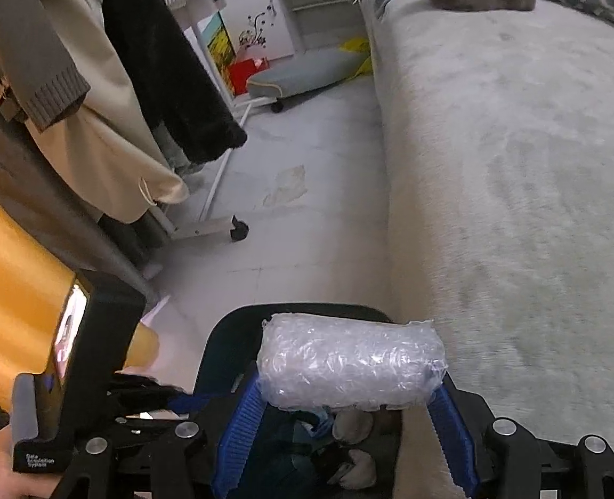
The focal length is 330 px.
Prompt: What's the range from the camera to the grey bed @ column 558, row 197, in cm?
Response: Roughly 15.5cm from the viewpoint.

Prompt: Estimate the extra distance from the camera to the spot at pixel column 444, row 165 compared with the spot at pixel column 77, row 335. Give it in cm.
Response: It's 10.6cm farther away.

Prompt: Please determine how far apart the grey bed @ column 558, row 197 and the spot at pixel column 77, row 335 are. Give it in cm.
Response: Around 26.7cm.

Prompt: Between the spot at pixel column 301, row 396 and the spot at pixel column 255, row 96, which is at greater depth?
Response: It's the spot at pixel column 255, row 96.

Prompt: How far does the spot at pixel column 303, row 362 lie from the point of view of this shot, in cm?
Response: It's 10.2cm away.

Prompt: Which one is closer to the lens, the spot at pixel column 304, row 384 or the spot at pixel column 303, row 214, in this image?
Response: That's the spot at pixel column 304, row 384.

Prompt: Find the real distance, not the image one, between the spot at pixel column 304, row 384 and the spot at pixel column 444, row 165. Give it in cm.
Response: About 19.2cm, straight-line.

